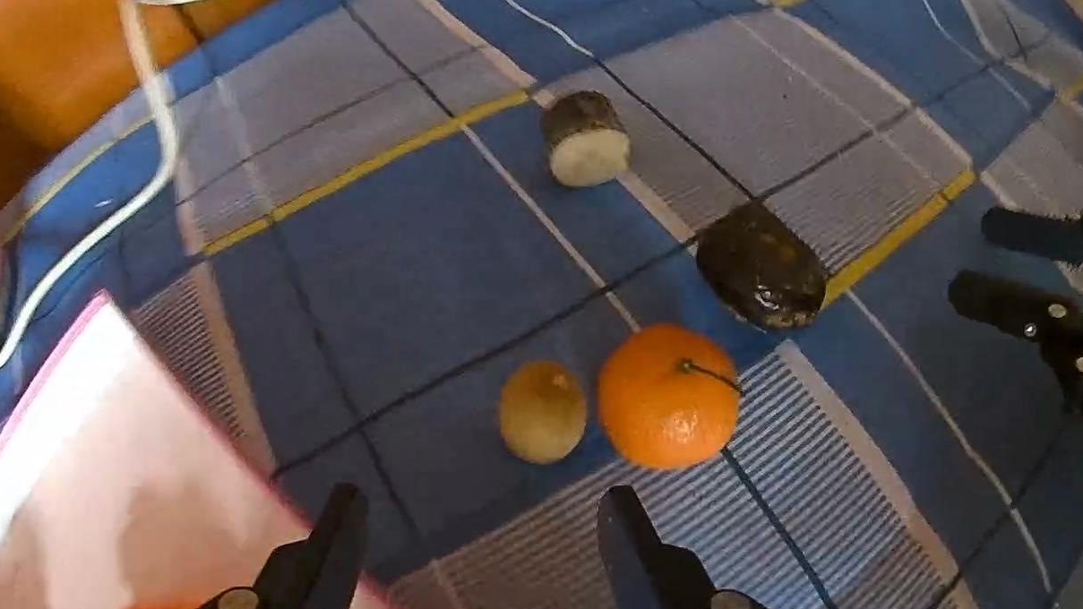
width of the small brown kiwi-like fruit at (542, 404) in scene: 25 mm.
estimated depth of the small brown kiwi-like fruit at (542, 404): 151 mm.
